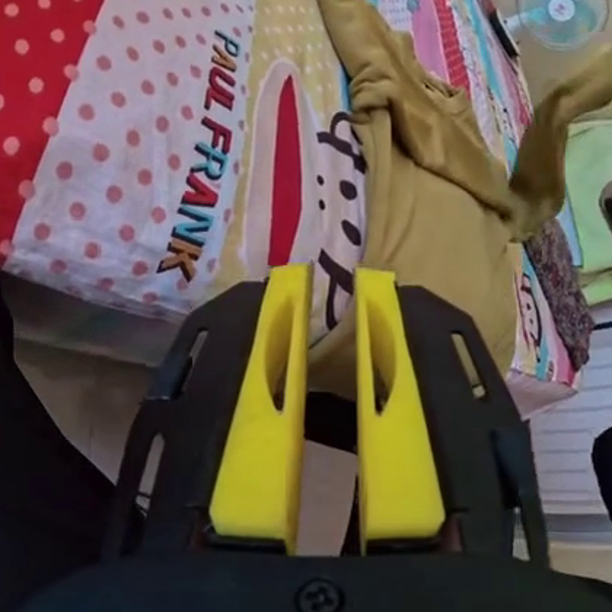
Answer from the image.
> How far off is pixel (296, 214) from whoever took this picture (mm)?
~278 mm
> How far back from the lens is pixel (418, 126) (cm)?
~46.0 cm
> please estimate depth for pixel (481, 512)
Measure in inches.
~2.4 in
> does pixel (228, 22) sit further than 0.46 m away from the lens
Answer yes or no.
no
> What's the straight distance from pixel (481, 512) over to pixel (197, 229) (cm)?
~20.2 cm
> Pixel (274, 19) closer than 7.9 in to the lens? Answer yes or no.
no
